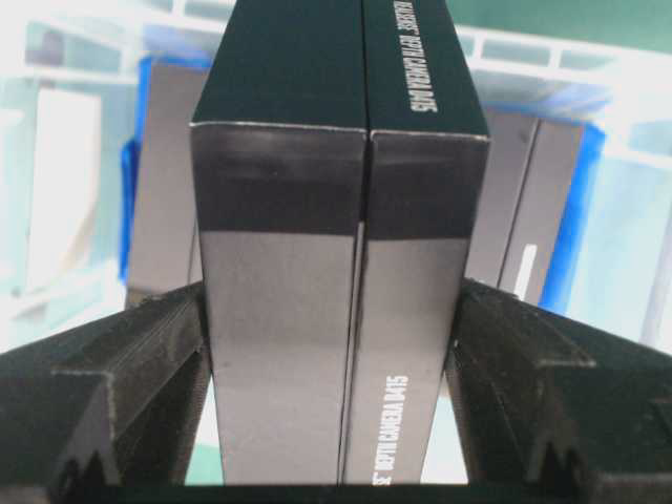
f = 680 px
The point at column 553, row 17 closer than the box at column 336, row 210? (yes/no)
no
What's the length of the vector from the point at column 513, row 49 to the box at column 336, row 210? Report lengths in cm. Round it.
approx. 19 centimeters
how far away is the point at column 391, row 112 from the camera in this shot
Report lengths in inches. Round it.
approx. 4 inches
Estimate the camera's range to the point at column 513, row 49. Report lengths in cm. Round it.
approx. 27 centimeters
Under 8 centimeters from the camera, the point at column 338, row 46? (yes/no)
no
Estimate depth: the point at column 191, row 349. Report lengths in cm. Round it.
approx. 13 centimeters
